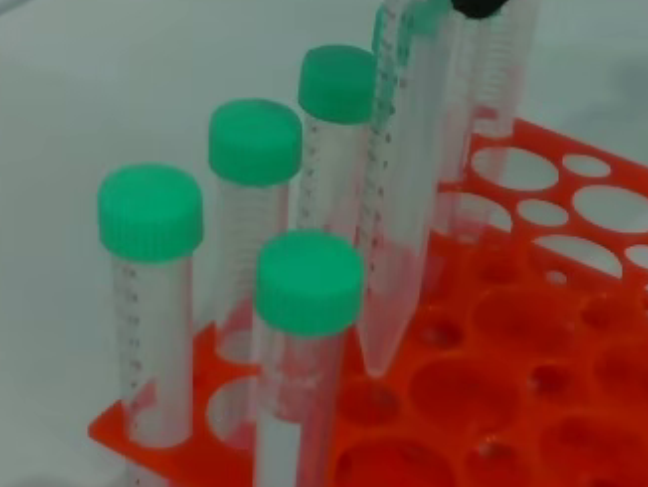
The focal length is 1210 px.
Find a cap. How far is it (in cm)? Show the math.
Location: (311, 277)
Edges: (257, 284), (362, 284)
Apparent size = 362 - 257 = 105 px
Actual size ≈ 1.9 cm
Distance from the camera = focal length · actual size / apparent size = 1210 · 1.9 / 105 = 21.9 cm
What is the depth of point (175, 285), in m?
0.246
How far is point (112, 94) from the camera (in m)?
0.490
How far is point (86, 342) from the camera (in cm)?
37.6
